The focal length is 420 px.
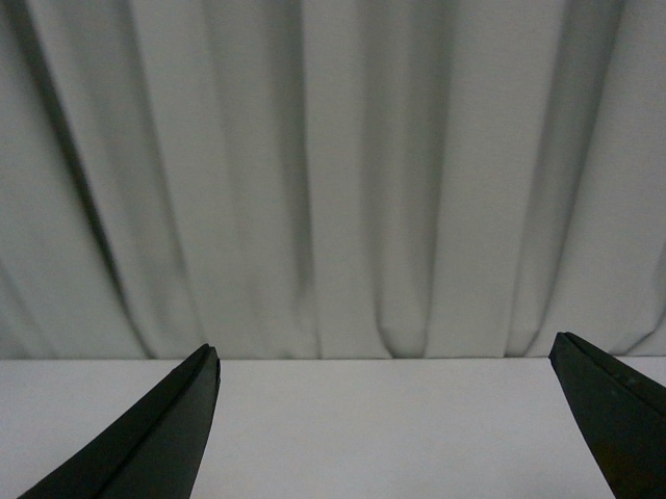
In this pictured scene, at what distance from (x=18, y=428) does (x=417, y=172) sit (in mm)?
523

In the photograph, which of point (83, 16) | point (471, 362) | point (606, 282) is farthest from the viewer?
point (471, 362)

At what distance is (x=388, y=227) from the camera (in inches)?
17.12

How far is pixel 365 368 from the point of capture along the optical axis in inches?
20.70

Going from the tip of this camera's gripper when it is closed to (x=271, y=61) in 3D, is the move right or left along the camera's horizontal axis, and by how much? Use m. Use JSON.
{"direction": "left", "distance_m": 0.062}

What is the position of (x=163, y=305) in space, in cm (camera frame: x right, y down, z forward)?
(-20.8, 6.2, 50.8)

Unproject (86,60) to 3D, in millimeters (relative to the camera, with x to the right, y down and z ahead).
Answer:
(-217, -171, 361)

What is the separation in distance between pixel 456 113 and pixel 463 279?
0.580 feet

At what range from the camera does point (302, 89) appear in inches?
14.53

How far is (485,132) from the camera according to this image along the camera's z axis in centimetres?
35.6

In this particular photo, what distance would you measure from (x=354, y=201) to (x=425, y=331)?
20.9cm

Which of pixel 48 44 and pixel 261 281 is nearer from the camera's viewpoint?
pixel 48 44

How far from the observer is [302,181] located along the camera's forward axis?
414 mm

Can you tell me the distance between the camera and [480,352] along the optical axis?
1.705ft

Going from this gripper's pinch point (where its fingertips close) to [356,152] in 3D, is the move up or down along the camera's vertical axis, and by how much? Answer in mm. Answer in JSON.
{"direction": "up", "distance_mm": 114}

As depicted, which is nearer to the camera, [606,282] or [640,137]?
[640,137]

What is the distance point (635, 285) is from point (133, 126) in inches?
21.06

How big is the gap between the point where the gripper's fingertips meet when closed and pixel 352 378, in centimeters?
43.2

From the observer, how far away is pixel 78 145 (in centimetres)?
39.1

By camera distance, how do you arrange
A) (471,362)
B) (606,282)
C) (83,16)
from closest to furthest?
(83,16), (606,282), (471,362)

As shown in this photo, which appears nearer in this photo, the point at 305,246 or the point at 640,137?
the point at 640,137

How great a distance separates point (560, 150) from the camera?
1.259 feet

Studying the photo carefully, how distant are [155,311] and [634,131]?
531mm

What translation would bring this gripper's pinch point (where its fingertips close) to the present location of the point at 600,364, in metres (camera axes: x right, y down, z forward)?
(0.047, 0.000, -0.017)

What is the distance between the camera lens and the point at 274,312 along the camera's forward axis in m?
0.498

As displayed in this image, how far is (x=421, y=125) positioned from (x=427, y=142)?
0.060 ft

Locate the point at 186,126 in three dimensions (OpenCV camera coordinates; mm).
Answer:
(-132, -115, 371)
